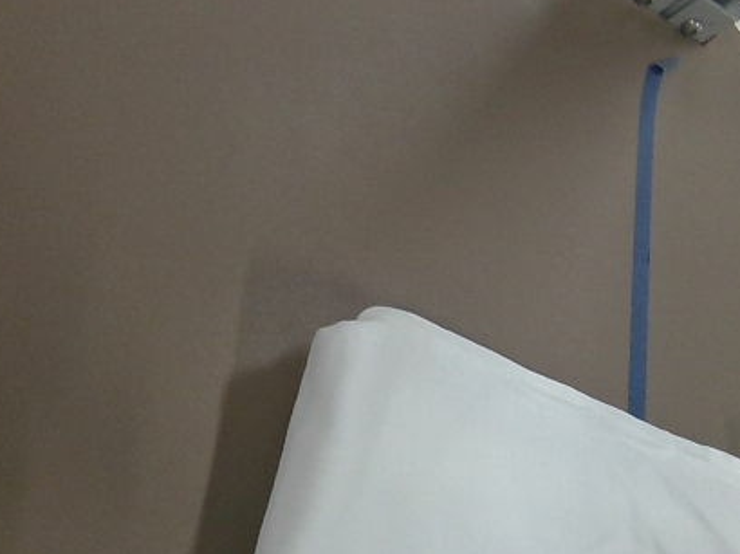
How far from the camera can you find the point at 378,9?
341mm

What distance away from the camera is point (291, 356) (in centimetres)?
27.2

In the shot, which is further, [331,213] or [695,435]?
[695,435]

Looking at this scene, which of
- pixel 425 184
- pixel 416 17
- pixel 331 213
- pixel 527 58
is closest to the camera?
pixel 331 213

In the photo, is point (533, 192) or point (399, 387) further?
point (533, 192)

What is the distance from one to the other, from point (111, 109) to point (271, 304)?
0.263 ft

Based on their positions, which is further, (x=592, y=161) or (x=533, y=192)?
(x=592, y=161)

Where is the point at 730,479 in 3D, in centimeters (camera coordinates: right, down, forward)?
(15.4, 8.7, 36.4)

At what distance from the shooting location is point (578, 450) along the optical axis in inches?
12.76

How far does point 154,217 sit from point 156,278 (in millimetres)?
20

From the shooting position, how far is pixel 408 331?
0.982ft

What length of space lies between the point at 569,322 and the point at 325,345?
11.5 cm

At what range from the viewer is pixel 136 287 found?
9.87 inches

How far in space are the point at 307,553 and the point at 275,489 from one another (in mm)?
22

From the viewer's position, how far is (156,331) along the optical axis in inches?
9.83

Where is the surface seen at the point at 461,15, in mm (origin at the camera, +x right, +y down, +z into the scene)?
(38, -111, 366)

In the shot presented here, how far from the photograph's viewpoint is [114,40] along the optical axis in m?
0.274

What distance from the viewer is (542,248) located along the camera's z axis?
349mm

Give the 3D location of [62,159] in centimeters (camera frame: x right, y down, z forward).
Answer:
(-9.3, -3.6, 25.1)

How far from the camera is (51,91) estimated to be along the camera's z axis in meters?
0.256

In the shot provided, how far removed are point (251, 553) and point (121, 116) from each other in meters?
0.142

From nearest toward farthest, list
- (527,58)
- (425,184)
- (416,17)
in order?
(425,184) → (416,17) → (527,58)

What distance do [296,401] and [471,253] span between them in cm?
10.0
